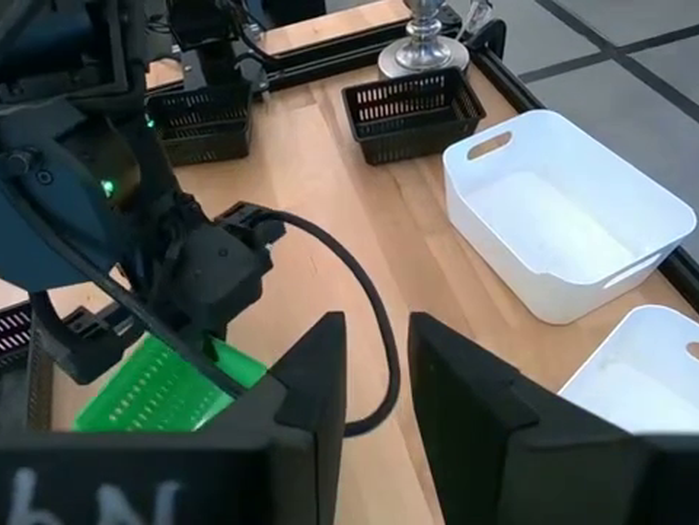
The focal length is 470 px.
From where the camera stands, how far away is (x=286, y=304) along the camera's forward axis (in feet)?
1.577

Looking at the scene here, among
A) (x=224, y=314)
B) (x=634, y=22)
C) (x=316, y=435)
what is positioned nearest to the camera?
(x=316, y=435)

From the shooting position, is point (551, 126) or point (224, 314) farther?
point (551, 126)

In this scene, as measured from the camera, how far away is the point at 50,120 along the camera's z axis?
18.7 centimetres

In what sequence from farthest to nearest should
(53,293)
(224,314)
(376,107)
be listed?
(376,107) → (53,293) → (224,314)

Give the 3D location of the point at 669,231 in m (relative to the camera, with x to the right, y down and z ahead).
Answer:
(0.273, -0.027, 0.412)

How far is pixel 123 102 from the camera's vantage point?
0.218 m

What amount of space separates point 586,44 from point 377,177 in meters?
1.981

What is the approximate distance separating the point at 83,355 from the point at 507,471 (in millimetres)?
266

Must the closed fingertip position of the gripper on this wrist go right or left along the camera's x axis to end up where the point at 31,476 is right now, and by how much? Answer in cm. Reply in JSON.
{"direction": "left", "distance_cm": 3.0}

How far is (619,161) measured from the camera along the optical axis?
437 millimetres

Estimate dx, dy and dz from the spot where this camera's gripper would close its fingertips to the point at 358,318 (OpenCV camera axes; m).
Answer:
(0.003, 0.036, 0.350)

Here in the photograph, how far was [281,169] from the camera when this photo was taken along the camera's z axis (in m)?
0.628

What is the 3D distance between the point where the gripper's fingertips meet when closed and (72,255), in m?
0.154

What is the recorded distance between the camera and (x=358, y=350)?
0.438m

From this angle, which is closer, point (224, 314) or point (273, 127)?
point (224, 314)

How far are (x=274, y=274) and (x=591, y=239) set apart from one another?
1.062 ft

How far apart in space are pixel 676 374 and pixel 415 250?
0.246 m

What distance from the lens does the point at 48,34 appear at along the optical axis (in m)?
0.200

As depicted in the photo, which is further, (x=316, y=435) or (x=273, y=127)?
(x=273, y=127)

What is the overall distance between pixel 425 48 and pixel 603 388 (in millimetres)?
487

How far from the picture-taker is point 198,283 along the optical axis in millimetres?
263

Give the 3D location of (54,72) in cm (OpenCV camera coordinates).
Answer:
(-13.3, -8.6, 20.7)

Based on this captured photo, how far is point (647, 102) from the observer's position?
1.793 metres

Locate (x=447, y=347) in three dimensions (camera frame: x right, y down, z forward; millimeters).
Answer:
(18, 16, 89)

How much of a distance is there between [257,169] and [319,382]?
594 millimetres

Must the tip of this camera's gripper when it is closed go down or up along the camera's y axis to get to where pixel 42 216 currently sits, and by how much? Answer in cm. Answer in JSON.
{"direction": "up", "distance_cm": 3.8}
